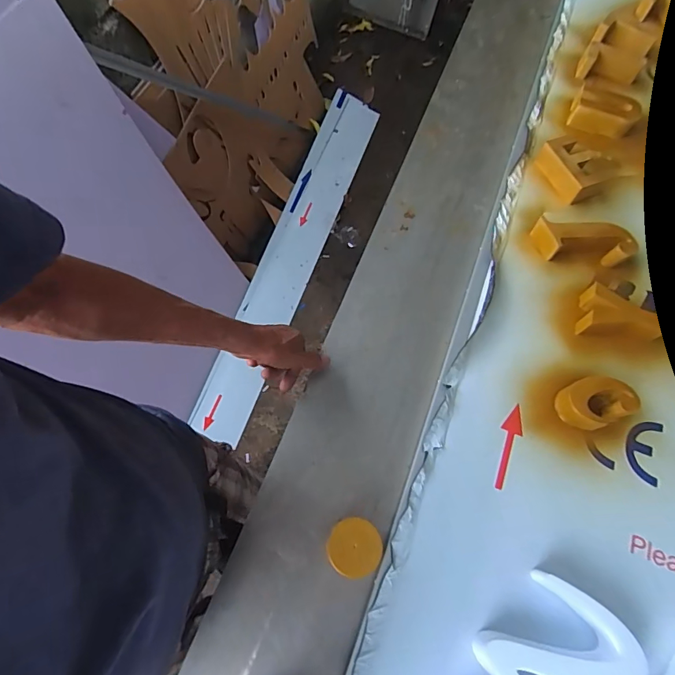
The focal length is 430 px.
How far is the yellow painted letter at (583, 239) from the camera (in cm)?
67.7
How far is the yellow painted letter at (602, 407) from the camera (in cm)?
57.8
